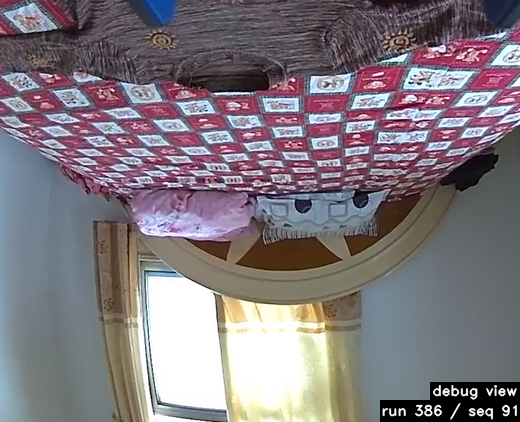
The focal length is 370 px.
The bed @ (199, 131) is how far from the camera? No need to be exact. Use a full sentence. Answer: The bed @ (199, 131) lies at roughly 93 centimetres from the camera.
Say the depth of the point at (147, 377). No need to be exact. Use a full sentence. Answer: In camera coordinates, the point at (147, 377) has a depth of 204 centimetres.
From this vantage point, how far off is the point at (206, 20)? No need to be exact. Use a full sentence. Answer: The camera depth at the point at (206, 20) is 47 centimetres.
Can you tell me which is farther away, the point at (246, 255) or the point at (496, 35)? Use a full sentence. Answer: When the point at (246, 255) and the point at (496, 35) are compared by camera distance, the farther is the point at (246, 255).
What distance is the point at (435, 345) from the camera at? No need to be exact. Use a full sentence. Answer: The camera depth at the point at (435, 345) is 191 centimetres.
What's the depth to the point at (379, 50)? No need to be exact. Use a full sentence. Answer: The depth of the point at (379, 50) is 53 centimetres.
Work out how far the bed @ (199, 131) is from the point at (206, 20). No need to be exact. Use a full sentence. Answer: A string stretched from the bed @ (199, 131) to the point at (206, 20) would measure 47 centimetres.
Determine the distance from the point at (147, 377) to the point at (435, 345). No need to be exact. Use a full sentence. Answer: The distance of the point at (147, 377) from the point at (435, 345) is about 170 centimetres.
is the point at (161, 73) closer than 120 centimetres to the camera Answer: yes
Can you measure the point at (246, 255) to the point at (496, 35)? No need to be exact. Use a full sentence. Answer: A straight line from the point at (246, 255) to the point at (496, 35) would be 171 centimetres long.
